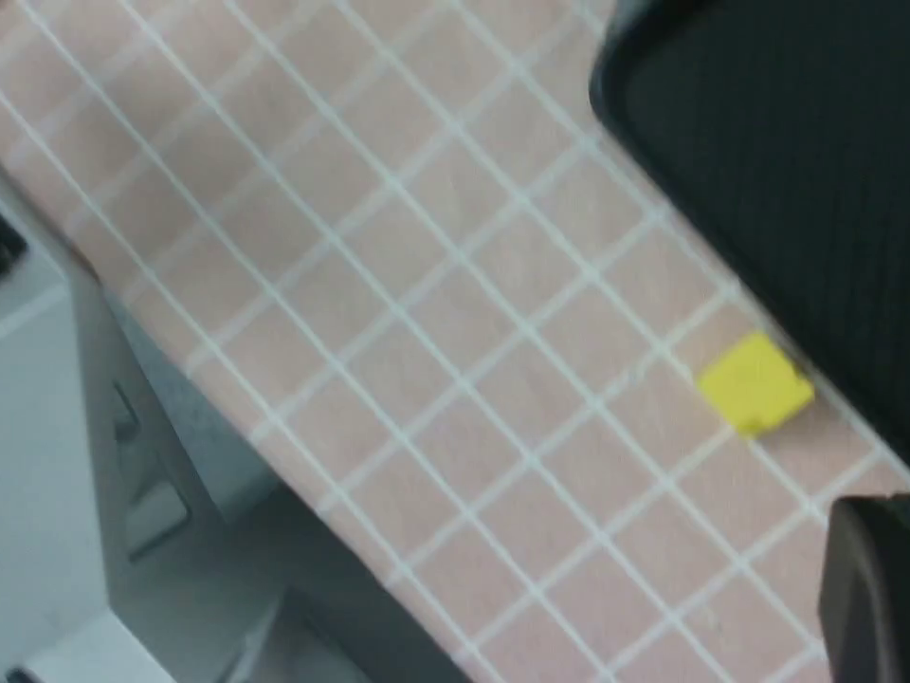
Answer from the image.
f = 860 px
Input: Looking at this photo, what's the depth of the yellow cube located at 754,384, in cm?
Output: That's 35.1 centimetres.
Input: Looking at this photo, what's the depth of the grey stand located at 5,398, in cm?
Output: That's 45.4 centimetres.
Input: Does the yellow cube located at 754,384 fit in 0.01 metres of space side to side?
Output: no
